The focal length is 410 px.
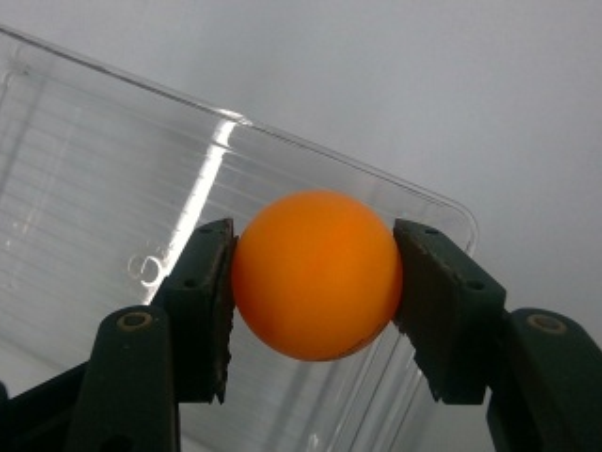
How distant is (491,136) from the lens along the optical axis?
198 millimetres

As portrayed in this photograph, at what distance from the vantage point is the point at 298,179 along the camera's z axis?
0.21 m

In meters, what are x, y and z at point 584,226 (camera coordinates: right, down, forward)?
(0.129, 0.000, 0.193)

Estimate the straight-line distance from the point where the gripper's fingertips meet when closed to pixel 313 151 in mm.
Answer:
103

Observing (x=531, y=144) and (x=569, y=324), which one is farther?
(x=531, y=144)

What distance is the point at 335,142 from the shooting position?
205 mm

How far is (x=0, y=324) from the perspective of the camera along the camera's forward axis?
0.723 feet

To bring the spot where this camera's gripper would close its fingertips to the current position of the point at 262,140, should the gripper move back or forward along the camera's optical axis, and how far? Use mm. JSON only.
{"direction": "forward", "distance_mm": 95}

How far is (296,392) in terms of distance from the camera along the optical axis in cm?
20.4

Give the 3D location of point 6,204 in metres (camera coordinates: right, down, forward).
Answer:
(-0.168, -0.012, 0.222)

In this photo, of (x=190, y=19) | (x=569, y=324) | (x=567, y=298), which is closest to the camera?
(x=569, y=324)

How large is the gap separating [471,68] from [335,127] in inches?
2.74

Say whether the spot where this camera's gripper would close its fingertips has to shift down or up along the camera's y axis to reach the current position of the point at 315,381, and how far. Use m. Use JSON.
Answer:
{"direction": "down", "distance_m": 0.071}

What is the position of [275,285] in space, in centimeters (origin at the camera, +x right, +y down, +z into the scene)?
(-0.5, 1.2, 8.2)

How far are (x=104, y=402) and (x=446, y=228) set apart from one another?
6.98 inches

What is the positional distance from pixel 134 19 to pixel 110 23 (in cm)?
1.5

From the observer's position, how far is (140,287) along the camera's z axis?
212mm

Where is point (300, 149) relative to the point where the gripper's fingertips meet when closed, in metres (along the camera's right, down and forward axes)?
(-0.005, -0.045, 0.093)

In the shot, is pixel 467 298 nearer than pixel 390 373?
Yes

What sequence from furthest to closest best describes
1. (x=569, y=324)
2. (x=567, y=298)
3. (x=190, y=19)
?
(x=190, y=19)
(x=567, y=298)
(x=569, y=324)

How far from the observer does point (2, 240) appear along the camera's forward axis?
0.22 meters

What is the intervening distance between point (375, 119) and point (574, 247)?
0.358ft

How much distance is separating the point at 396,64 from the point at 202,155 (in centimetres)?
10.7

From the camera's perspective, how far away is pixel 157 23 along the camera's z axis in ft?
0.71

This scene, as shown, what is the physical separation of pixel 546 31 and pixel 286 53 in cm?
12.3

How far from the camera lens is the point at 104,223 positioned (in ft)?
0.71

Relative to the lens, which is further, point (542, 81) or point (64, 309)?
point (64, 309)
